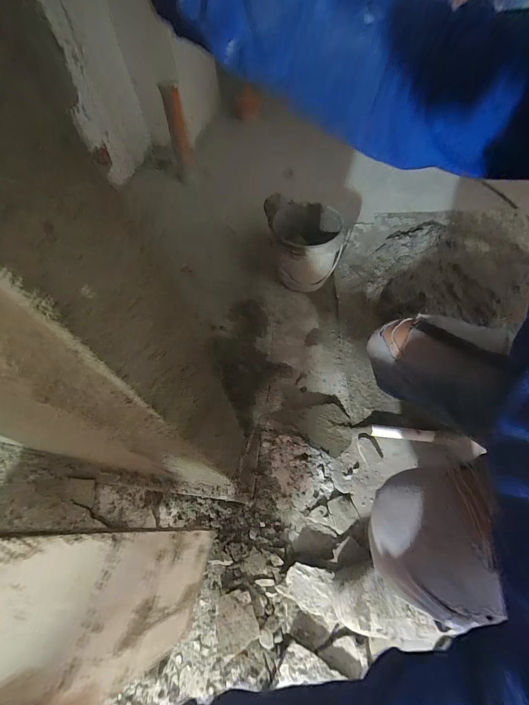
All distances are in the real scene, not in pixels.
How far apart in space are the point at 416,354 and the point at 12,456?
93.6 centimetres

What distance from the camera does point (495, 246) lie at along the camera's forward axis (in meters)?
1.02

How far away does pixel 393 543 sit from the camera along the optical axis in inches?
11.56

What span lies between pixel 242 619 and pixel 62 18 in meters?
1.56

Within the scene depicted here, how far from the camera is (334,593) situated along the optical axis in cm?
54.8

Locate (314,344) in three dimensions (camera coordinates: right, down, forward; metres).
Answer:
(0.141, -0.022, 0.883)

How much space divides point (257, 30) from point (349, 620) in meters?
0.77

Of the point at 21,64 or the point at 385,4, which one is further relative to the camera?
the point at 385,4

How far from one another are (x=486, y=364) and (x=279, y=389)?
1.492ft

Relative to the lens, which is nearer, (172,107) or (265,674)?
(265,674)

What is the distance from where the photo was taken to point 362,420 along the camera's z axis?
757 millimetres

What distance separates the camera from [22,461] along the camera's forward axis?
74.4cm

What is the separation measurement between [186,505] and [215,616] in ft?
0.67

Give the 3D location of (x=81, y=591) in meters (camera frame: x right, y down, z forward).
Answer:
(-0.155, 0.202, 0.264)

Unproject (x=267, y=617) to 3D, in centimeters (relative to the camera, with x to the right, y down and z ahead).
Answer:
(0.5, 48.9, 57.7)

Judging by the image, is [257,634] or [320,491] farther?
[320,491]

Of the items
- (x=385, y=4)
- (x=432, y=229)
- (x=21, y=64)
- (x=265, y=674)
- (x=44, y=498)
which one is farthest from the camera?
(x=432, y=229)

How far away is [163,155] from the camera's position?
55.48 inches

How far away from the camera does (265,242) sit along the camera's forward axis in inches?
41.11

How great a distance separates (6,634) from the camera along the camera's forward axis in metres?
0.20

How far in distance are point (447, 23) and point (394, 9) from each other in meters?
0.04

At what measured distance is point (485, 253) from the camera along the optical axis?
1009 millimetres

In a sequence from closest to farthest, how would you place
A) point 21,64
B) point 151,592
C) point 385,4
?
point 21,64
point 385,4
point 151,592
